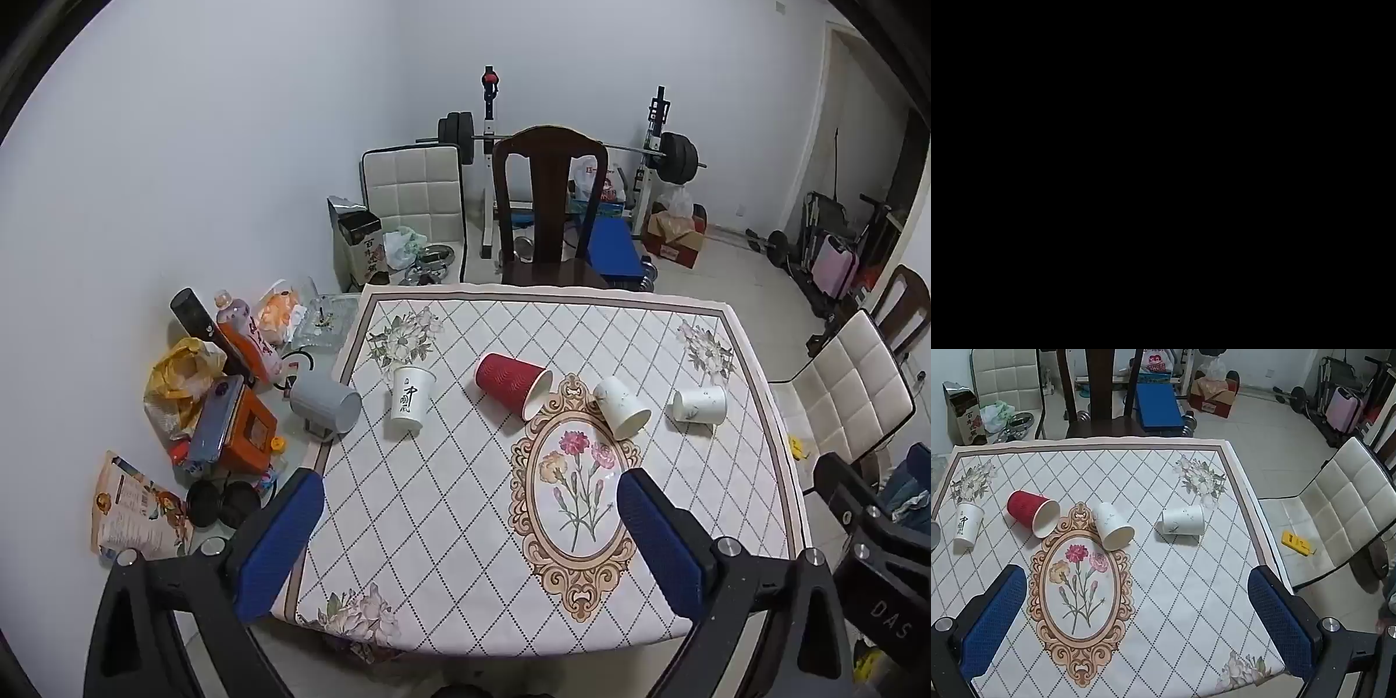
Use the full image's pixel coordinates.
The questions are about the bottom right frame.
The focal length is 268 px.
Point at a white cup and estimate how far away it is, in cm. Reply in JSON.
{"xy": [1112, 525], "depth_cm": 53.8}
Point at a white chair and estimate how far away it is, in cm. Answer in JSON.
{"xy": [1334, 513], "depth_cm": 90.8}
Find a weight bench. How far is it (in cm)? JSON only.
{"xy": [1159, 406], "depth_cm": 184.9}
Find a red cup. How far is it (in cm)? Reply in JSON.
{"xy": [1032, 513], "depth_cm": 52.3}
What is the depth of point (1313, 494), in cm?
102.1
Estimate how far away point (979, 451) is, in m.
0.740
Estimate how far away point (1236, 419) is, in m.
2.277
